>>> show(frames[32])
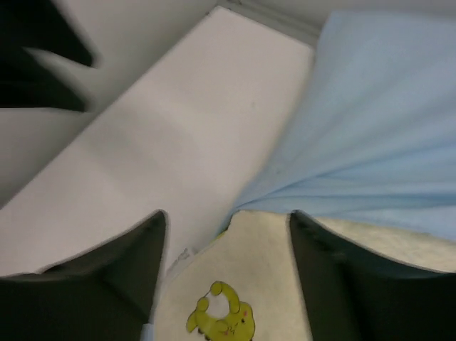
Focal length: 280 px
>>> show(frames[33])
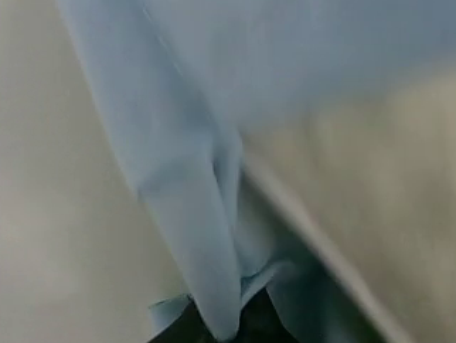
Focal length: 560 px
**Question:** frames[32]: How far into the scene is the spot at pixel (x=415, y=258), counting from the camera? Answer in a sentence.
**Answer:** The camera is 30.9 cm from the spot at pixel (x=415, y=258).

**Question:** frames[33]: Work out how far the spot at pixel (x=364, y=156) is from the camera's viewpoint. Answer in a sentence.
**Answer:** The depth is 14.6 cm.

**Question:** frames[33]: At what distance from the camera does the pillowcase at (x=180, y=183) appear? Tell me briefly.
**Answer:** About 14.4 cm.

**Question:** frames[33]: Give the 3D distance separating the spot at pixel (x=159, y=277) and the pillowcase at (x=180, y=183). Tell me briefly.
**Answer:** Roughly 2.6 cm.

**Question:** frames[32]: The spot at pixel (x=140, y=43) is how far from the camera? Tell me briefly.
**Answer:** Maybe 60.1 cm.

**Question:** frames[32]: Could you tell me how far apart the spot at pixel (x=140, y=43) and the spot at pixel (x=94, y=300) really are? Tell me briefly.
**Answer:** About 63.8 cm.

